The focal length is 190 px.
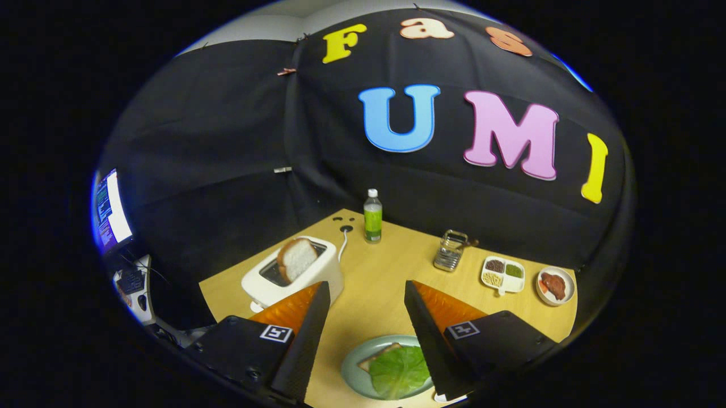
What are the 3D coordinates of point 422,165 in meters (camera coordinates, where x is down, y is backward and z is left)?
(-0.190, -0.634, -0.194)

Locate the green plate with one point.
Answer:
(354,362)

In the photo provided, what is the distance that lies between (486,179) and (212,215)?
1145 millimetres

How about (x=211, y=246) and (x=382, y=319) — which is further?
(x=211, y=246)

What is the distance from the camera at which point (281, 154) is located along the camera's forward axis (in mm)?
899

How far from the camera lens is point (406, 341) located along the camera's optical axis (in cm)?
27.1

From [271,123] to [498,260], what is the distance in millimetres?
1219

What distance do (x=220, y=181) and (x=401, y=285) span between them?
0.889 meters

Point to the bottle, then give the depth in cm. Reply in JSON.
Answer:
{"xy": [372, 216], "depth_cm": 60.8}

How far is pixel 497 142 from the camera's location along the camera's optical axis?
0.448 metres

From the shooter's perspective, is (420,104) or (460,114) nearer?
(460,114)

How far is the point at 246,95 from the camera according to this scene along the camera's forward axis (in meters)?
0.590

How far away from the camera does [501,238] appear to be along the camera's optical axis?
558mm

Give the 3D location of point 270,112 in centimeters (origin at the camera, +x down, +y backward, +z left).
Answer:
(-60.2, -74.9, 52.0)

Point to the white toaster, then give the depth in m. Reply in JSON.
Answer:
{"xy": [292, 277], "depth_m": 0.277}

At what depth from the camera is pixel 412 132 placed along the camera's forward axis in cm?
59.6

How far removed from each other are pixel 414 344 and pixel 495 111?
0.744 m

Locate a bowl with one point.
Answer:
(556, 285)

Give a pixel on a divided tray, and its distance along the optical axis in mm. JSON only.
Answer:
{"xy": [503, 275], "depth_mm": 407}

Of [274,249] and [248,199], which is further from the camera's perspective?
[248,199]

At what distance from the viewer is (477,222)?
23.52 inches

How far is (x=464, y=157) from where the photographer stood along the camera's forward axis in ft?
1.759
